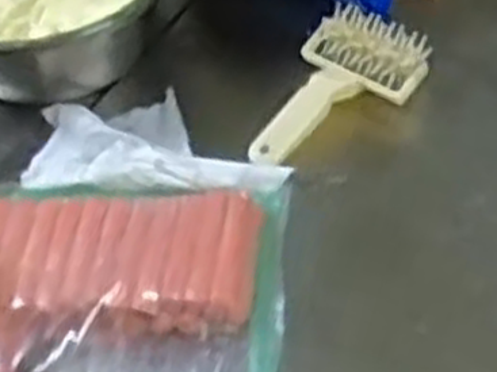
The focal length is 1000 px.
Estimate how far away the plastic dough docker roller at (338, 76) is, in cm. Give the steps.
Opposite edges: (358, 10), (275, 166)
Real size: about 16.6 cm
Size in pixels = sqrt((358 - 275)^2 + (166 - 10)^2) = 177 px
Depth = focal length * real size / size in pixels = 1000 * 16.6 / 177 = 93.8 cm
